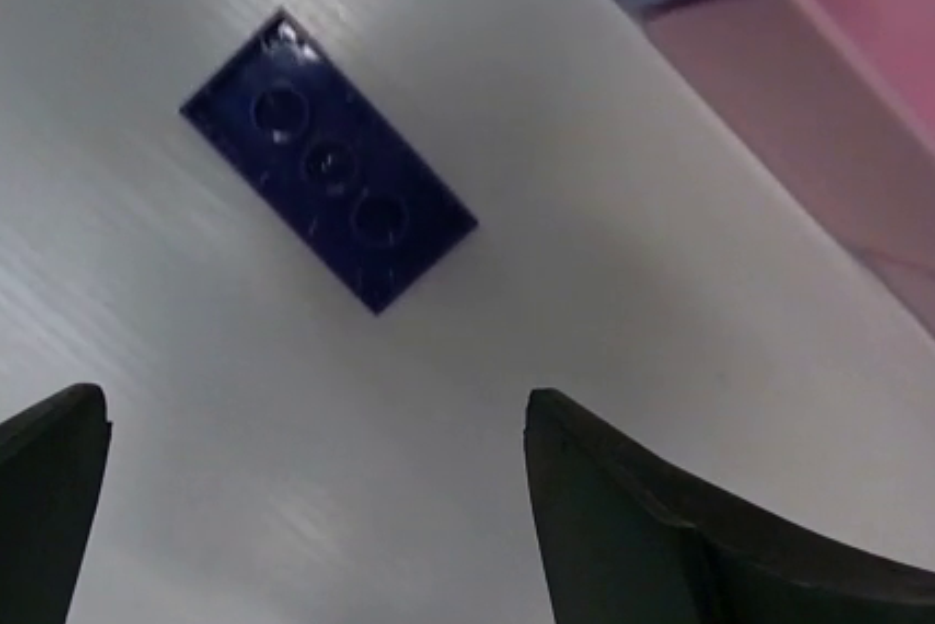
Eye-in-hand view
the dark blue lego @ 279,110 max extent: 0.063 m
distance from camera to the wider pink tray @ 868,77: 0.124 m
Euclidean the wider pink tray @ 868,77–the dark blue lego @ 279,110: 0.112 m
